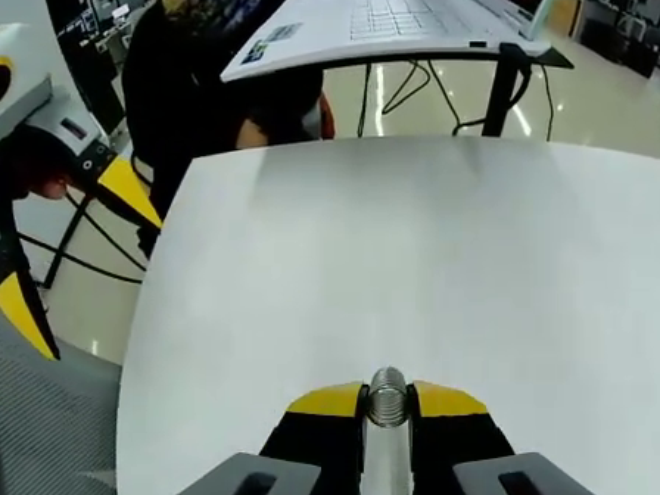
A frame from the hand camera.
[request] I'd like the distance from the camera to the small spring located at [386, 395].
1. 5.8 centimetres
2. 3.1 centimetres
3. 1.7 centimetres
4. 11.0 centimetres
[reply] 4
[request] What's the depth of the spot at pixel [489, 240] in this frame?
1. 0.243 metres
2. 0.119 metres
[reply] 1
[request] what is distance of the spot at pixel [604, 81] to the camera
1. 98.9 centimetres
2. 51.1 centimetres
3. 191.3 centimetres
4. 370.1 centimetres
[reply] 3
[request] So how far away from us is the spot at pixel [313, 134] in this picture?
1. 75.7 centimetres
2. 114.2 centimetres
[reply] 1
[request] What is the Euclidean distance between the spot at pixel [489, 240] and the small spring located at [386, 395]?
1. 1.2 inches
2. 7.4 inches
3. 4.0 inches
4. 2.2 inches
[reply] 2
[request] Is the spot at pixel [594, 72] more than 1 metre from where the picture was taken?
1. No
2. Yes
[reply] 2
